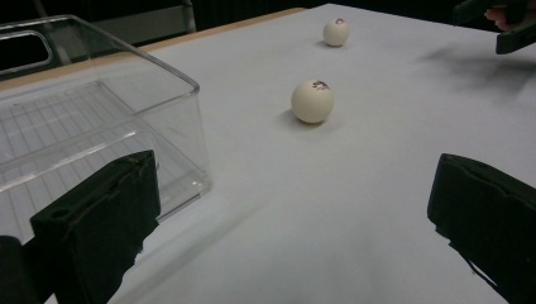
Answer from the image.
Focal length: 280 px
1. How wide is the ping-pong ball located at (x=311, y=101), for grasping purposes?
0.038 m.
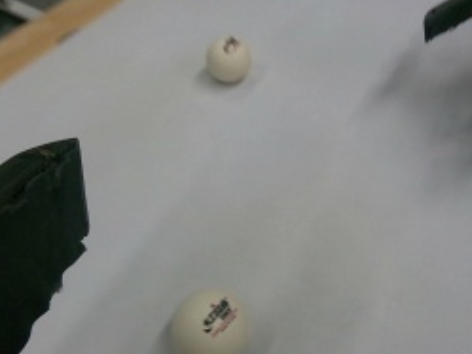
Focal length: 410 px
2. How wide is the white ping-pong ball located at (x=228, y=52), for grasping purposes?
0.038 m.
